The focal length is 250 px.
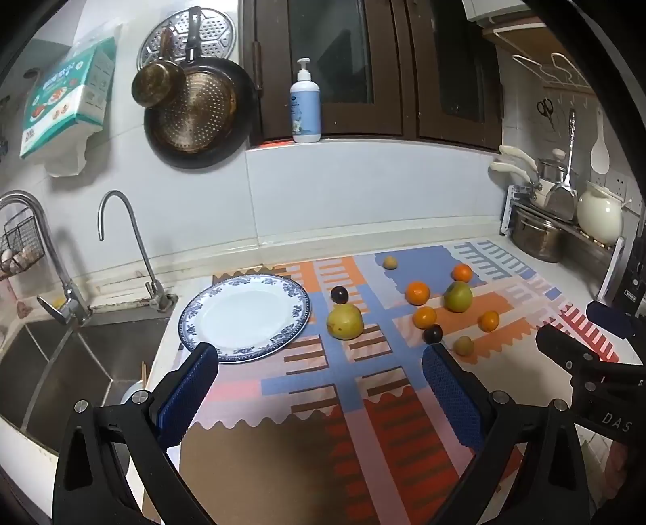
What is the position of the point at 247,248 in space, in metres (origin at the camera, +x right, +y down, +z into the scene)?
(-0.156, -0.056, 0.518)

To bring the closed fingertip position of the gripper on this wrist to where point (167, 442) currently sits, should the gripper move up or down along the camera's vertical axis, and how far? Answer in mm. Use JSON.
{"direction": "down", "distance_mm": 20}

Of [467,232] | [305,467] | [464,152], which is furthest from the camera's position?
[467,232]

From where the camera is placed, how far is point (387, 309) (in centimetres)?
38.8

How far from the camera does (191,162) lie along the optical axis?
0.389 m

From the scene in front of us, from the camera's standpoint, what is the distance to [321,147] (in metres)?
0.450

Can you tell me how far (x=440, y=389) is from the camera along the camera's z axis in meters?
0.087

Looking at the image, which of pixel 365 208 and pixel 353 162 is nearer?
pixel 353 162

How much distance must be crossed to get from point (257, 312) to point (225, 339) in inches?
2.89

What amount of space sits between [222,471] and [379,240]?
533mm

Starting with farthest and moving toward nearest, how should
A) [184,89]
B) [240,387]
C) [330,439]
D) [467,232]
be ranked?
[467,232], [184,89], [240,387], [330,439]

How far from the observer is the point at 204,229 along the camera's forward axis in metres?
0.484

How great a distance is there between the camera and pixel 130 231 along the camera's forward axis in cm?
43.7

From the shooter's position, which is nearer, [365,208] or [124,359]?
[124,359]

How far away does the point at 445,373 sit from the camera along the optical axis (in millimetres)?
84

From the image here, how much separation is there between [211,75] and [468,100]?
675 millimetres

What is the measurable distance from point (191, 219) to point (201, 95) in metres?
0.258

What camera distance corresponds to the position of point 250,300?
1.386ft

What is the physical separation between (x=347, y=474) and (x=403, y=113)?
0.692 metres

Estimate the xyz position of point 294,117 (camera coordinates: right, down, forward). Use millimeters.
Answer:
(-51, -313, 424)

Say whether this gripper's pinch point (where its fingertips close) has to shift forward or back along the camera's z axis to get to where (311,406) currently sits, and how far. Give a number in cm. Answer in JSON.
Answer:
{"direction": "forward", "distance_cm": 11.8}

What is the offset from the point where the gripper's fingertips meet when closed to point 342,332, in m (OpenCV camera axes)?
(0.029, 0.040, 0.186)

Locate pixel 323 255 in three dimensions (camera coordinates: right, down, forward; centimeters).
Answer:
(0.6, -4.1, 55.3)

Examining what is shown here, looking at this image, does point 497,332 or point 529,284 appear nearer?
point 497,332

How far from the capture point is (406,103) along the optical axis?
0.482m

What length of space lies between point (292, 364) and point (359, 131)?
51.0 cm

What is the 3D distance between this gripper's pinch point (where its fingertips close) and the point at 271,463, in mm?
169
